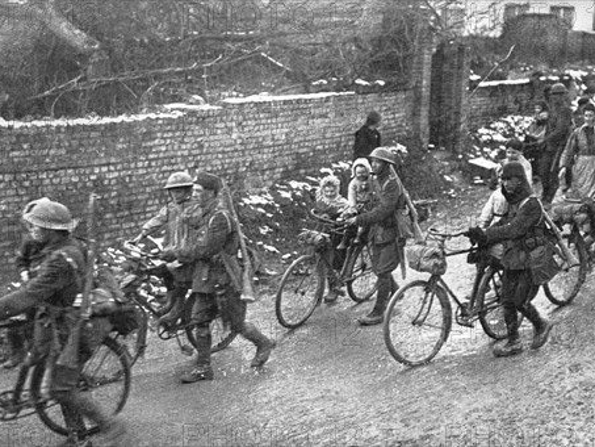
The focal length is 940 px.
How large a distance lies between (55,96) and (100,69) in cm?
101

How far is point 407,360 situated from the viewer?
845cm

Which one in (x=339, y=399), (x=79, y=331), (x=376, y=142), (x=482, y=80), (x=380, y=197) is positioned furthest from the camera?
(x=482, y=80)

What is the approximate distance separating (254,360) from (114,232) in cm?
328

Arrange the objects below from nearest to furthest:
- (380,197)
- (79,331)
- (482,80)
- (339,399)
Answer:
(79,331), (339,399), (380,197), (482,80)

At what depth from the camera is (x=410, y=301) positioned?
8.48m

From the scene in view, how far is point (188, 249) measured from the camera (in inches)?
310

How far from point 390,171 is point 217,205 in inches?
87.7

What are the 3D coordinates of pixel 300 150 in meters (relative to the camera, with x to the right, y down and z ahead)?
(0.04, -1.10, 14.12)

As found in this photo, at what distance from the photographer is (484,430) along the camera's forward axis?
708 centimetres

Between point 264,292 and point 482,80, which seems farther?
point 482,80

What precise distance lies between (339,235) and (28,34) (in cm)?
702

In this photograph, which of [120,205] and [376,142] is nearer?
[120,205]

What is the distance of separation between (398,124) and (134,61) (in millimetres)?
4822

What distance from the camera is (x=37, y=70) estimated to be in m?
14.4

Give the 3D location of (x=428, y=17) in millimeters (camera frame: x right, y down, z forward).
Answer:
(2429, -3802, 17326)

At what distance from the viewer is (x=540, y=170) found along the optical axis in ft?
49.8

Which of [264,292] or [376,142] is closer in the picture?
[264,292]

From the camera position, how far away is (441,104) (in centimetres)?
1807

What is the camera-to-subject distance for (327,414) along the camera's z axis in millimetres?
7349

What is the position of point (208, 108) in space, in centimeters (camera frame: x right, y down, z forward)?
(-117, -151, 1232)

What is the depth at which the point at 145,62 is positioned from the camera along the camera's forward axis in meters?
15.5

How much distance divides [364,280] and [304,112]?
14.4 ft
